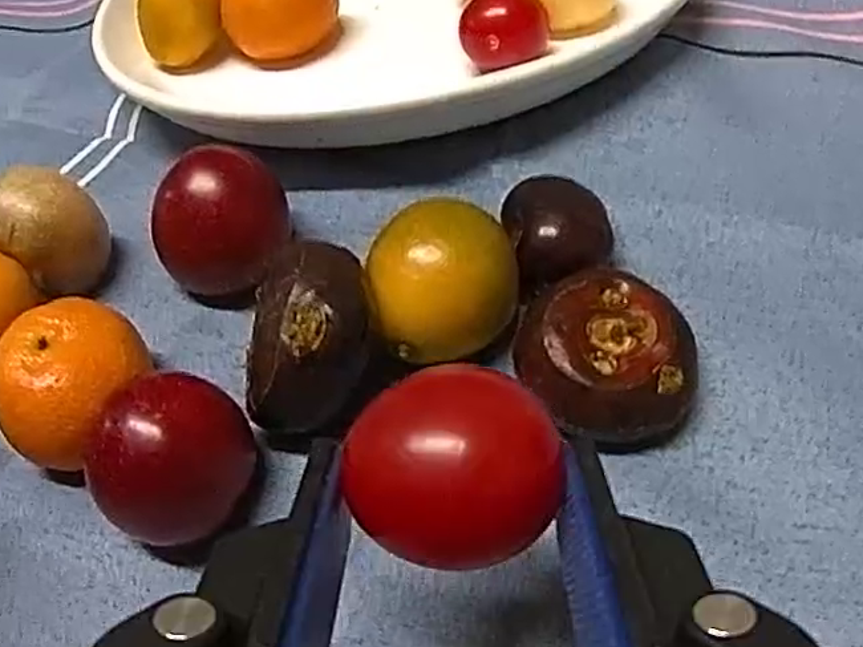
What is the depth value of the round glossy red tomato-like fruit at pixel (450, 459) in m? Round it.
approx. 0.11 m

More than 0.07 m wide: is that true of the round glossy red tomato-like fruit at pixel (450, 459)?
nope

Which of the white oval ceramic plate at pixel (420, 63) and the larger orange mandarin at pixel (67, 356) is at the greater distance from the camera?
the white oval ceramic plate

